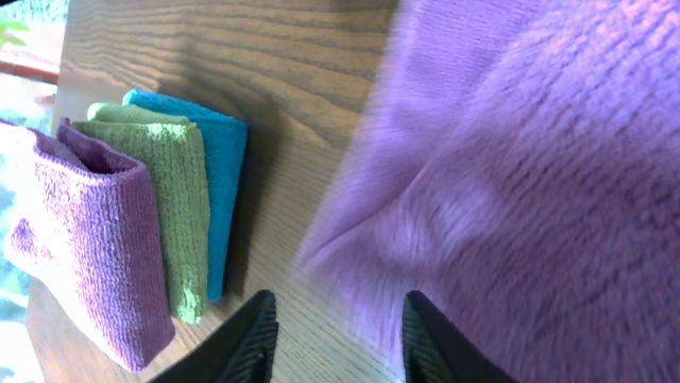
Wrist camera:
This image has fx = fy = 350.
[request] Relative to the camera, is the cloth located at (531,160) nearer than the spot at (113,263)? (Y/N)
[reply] Y
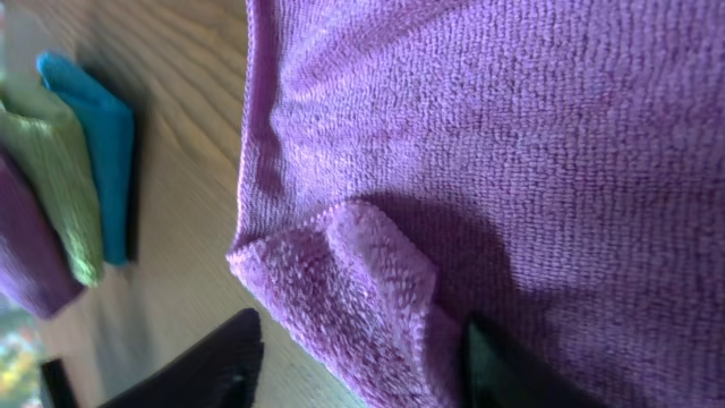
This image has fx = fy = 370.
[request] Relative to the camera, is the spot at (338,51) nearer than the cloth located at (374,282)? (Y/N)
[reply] N
